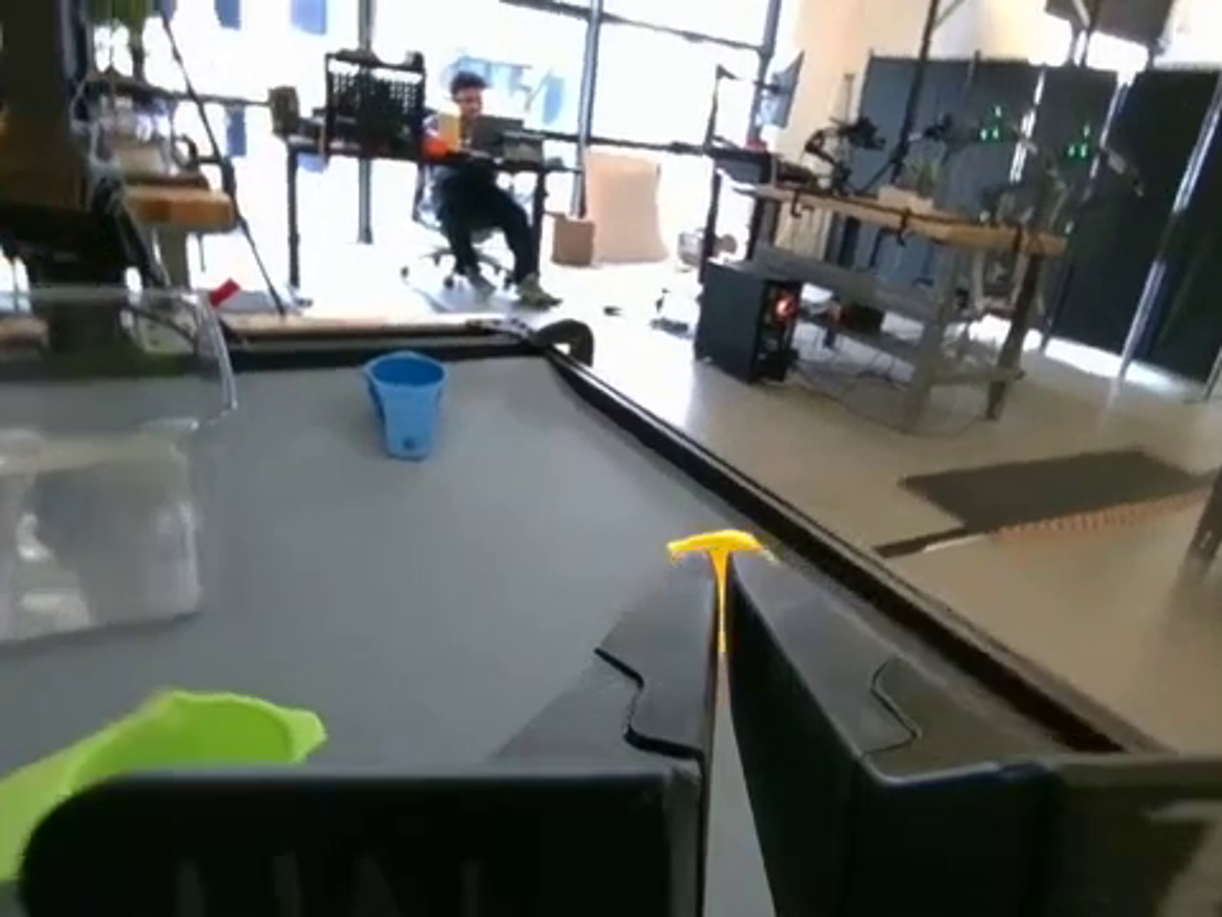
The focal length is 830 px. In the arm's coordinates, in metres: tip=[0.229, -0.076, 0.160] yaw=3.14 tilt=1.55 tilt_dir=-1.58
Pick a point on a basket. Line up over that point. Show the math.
Basket: pixel (1, 520)
Where the gripper would land: below the picture
Offset right in the picture ≈ -0.270 m
Offset up in the picture ≈ 0.217 m
Picture right, in the arm's axes = (cos(yaw), sin(yaw)) = (cos(3.14), sin(3.14)) = (-1.000, 0.002)
Picture up, in the arm's axes = (-sin(yaw), cos(yaw)) = (-0.002, -1.000)
Move = offset right * picture right + offset up * picture up = -0.270 * (-1.000, 0.002) + 0.217 * (-0.002, -1.000) = (0.270, -0.218) m
Goal = tip + move = (0.229, -0.076) + (0.270, -0.218) = (0.499, -0.294) m
Length of the move = sqrt(0.270^2 + (-0.218)^2) = 0.347 m
Lined up before moving (within 0.02 m)? 0.347 >= 0.02, so no
